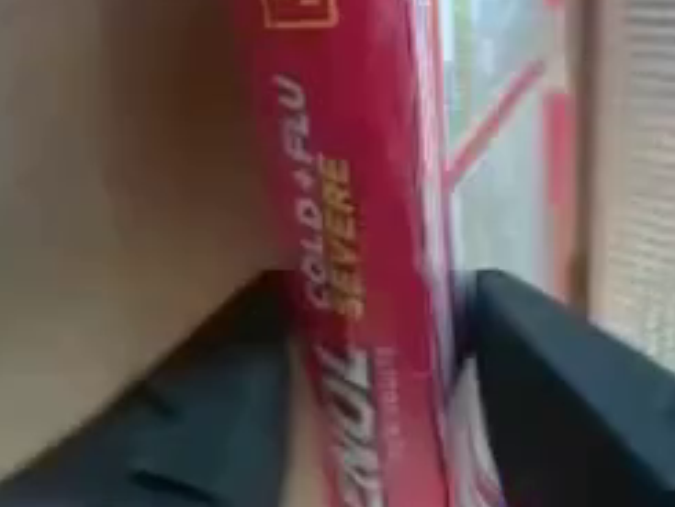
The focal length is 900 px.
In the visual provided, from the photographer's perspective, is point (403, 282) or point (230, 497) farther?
point (403, 282)

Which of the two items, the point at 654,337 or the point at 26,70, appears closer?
the point at 26,70

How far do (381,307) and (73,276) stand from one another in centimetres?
4.1

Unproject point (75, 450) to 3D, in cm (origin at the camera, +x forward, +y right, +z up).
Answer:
(6.4, -1.9, -1.4)

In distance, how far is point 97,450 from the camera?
6.4cm

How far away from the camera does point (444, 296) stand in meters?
0.10

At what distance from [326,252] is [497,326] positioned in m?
0.02

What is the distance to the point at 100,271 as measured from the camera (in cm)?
11.3

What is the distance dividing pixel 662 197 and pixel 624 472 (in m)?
0.13

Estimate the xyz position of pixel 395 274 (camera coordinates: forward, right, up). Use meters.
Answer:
(0.090, 0.006, -0.002)

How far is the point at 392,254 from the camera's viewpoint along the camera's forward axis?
0.09m

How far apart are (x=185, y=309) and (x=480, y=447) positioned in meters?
0.04

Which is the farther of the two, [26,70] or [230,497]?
[26,70]

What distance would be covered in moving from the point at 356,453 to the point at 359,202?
30 millimetres

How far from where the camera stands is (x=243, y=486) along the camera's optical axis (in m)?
0.07

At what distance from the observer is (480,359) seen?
102 millimetres

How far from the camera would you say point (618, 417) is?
7.1 cm

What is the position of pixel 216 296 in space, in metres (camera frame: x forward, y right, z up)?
(0.129, -0.017, -0.006)

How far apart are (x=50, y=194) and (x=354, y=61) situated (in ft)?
0.14

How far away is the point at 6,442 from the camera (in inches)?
4.29

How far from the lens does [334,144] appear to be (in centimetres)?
8.6

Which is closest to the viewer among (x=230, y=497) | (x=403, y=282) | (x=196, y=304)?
(x=230, y=497)

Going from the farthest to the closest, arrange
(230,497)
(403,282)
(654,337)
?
(654,337)
(403,282)
(230,497)
